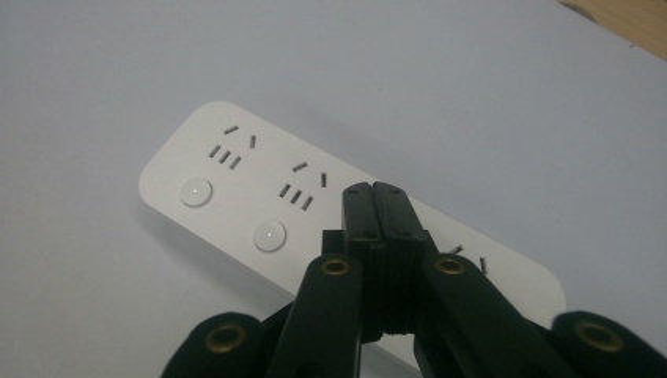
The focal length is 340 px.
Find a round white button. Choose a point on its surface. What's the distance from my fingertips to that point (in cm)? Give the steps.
Where the fingertips would meet: pixel (360, 208), depth ~ 11.2 cm
Round white button: pixel (269, 237), depth ~ 15.3 cm
Forward = object depth - fingertip depth = 15.3 - 11.2 = 4.1 cm
Right of the fingertips ~ -3.7 cm
Down from the fingertips ~ 1.5 cm
Distance = sqrt(forward**2 + right**2 + down**2) = sqrt(4.1**2 + (-3.7)**2 + 1.5**2) = 5.7 cm
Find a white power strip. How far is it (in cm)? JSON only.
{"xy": [241, 183], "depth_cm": 16.3}
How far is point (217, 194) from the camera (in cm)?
16.1
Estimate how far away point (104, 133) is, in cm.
20.8
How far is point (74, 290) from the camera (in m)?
0.17
